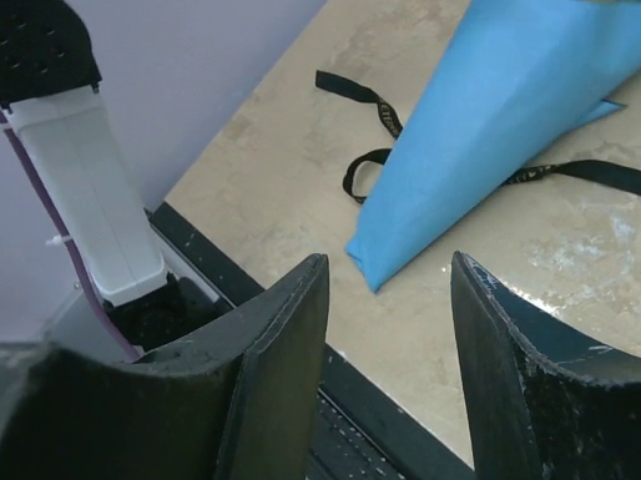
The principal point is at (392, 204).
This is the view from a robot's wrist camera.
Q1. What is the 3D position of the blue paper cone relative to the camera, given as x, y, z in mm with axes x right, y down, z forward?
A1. [113, -114, 411]

